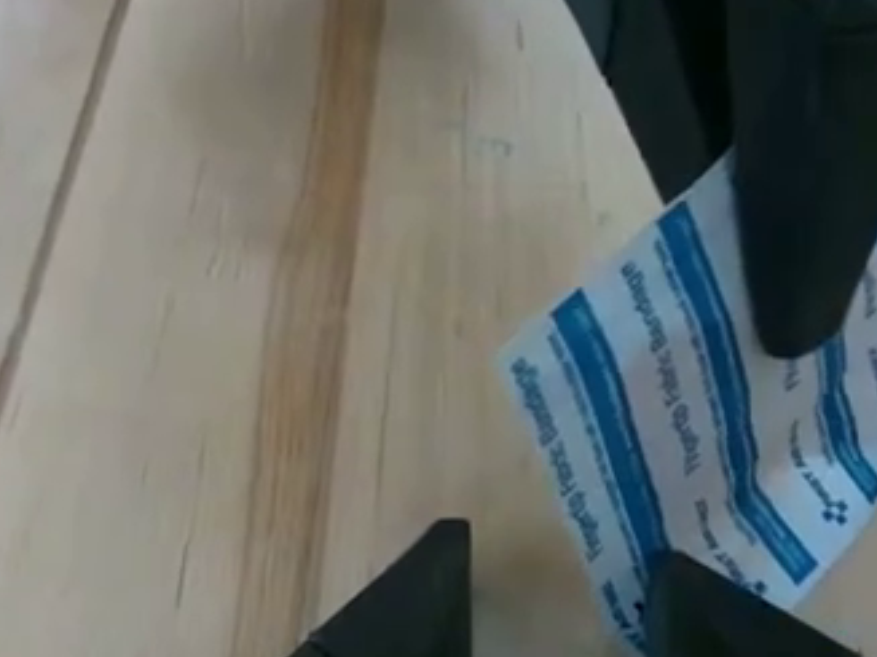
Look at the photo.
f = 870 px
Work out how the tool tip must move in its own frame to touch the blue-and-white striped packet near (690, 414).
Answer:
It's 1.3 cm to the right, 2.5 cm up and 0.6 cm back.
